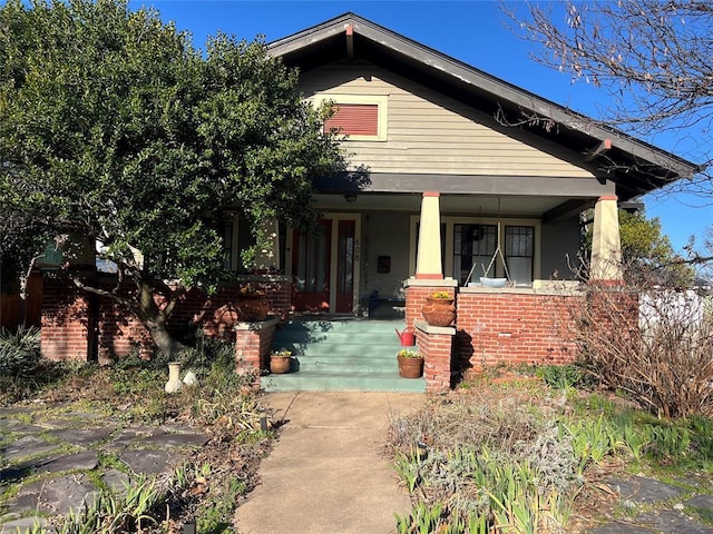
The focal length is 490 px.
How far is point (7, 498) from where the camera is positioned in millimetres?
3588

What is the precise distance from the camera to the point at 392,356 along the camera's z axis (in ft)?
26.8

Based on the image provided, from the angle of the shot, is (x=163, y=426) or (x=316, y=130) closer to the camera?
(x=163, y=426)

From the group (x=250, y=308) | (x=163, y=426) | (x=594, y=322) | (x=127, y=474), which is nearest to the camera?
(x=127, y=474)

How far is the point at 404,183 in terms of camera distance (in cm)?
891

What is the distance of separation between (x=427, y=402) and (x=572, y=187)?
495 cm

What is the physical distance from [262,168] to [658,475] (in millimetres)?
5503

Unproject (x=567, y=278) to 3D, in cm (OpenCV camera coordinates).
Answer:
(496, 27, 1156)

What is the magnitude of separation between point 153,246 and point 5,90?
2.70 meters

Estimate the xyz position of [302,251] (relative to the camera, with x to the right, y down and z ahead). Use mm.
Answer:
(-1233, -343, 11227)

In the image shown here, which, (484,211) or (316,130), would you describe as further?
(484,211)

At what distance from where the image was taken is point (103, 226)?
6359 millimetres

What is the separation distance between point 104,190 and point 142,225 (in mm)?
585

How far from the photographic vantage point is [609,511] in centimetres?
358

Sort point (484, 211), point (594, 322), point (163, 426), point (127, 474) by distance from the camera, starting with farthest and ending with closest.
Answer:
point (484, 211)
point (594, 322)
point (163, 426)
point (127, 474)

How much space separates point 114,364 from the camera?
26.6 feet

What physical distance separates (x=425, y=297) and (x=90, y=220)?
17.4 feet

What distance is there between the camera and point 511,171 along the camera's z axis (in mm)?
8977

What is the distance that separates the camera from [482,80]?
8516 millimetres

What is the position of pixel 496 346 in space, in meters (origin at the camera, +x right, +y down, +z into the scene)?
(2.39, 1.36, 8.41)

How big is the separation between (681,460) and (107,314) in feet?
28.0

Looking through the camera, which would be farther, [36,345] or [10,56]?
[36,345]

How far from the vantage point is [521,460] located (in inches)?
156
